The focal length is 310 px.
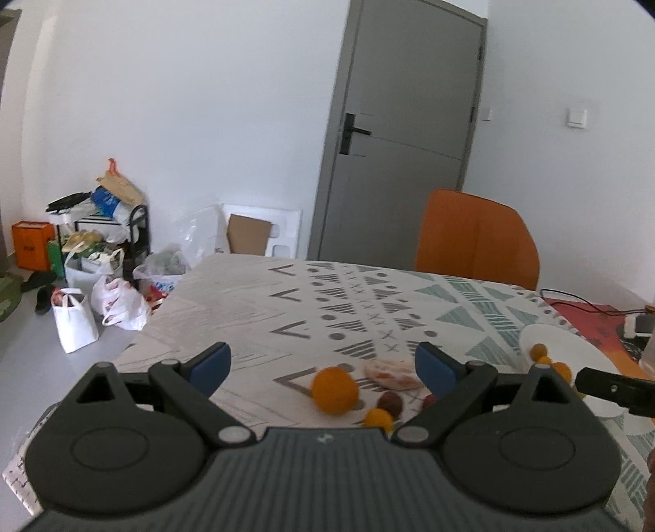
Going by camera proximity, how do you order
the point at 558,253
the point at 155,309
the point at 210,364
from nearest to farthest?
the point at 210,364 < the point at 558,253 < the point at 155,309

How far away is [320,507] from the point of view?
0.130ft

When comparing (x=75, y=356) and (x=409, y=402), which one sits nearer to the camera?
(x=409, y=402)

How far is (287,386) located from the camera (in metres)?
0.26

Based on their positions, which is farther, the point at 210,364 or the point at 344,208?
the point at 344,208

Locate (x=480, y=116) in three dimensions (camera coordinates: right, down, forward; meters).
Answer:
(0.931, -0.940, 1.479)

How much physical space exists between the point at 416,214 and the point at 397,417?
1652 mm

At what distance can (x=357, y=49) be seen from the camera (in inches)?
52.00

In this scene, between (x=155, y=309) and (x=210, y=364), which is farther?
(x=155, y=309)

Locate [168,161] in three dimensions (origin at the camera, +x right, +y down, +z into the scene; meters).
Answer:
(-0.888, -0.632, 1.478)

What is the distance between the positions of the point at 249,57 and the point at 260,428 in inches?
67.57

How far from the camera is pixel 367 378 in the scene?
29.1 cm

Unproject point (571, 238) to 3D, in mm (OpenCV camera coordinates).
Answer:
(950, -136, 886)

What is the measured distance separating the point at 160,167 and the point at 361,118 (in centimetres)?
116.2

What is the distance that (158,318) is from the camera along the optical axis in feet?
1.04

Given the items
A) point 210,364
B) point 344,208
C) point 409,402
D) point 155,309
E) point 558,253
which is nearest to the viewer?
point 210,364

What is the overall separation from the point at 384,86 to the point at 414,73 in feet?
0.70

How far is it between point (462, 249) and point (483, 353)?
1.757 feet

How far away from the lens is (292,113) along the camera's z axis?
4.787 ft

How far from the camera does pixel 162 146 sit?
1.44 m

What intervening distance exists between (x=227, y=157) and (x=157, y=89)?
0.62 metres

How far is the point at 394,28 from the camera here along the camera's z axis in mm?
1274

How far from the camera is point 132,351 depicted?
25.9 cm
